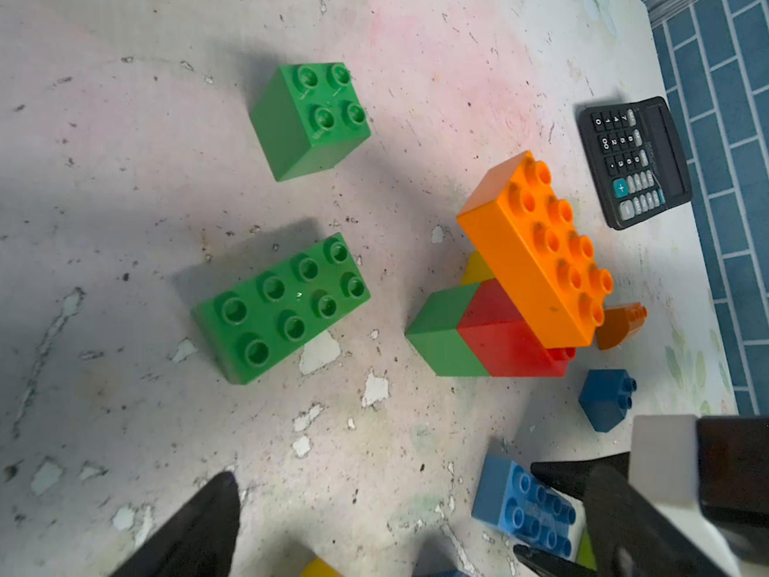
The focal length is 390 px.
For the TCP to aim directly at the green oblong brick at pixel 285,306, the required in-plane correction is 4.9 centimeters left and 0.2 centimeters up.
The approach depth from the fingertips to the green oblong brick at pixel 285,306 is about 6.4 centimeters.
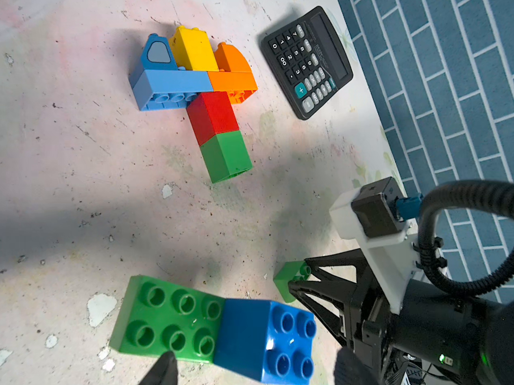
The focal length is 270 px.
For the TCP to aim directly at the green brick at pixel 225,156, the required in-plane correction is 3.0 centimeters left and 0.5 centimeters up.
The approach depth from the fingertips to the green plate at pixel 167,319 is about 3.0 centimeters.
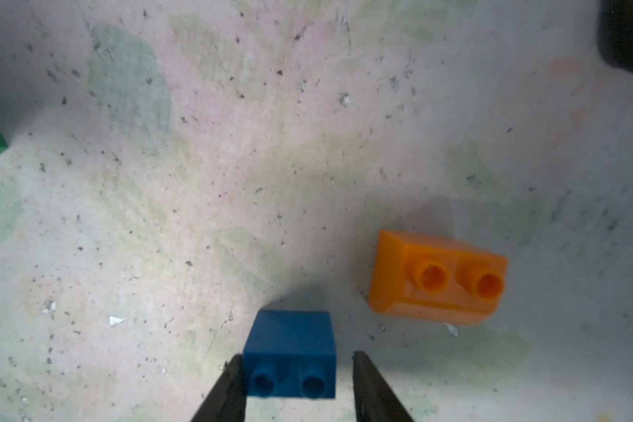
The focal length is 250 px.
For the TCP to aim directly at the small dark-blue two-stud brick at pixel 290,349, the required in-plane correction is 0.1 centimeters left and 1.6 centimeters up.
